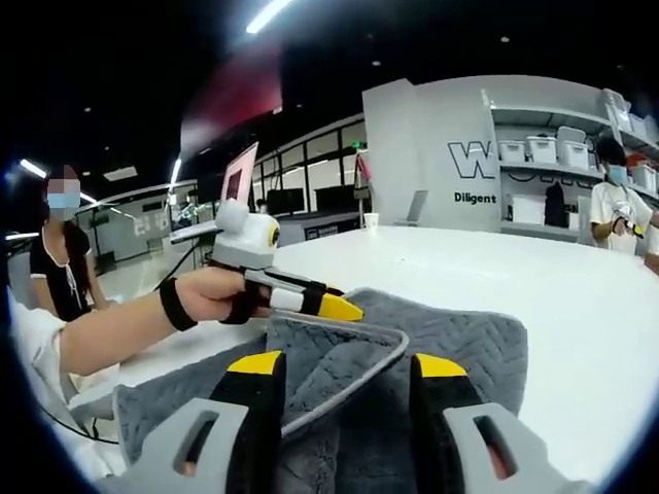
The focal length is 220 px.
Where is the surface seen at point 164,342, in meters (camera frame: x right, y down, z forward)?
(-0.249, 0.120, 0.212)

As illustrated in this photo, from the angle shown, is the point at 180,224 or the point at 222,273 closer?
the point at 222,273

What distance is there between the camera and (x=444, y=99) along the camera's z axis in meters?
1.970

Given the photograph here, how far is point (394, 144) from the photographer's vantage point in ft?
8.012

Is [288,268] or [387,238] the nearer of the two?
[288,268]

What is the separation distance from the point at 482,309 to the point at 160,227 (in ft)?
22.951

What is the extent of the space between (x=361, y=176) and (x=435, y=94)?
154.6 centimetres

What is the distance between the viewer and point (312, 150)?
423.8cm

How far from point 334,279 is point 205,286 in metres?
0.263

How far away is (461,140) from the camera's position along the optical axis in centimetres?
204.3

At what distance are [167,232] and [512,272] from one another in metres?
6.990

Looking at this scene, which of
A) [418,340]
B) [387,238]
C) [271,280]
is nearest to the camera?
[418,340]

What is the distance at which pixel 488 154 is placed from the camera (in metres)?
1.891

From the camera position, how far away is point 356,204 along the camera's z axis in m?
3.396

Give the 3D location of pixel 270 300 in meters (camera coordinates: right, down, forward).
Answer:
(-0.073, 0.044, 0.211)

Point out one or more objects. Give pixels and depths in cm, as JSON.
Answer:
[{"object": "grey-piped towel", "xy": [452, 341], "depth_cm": 17.6}]

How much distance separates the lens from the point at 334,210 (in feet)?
11.027

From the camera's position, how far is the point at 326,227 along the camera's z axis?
8.419 ft
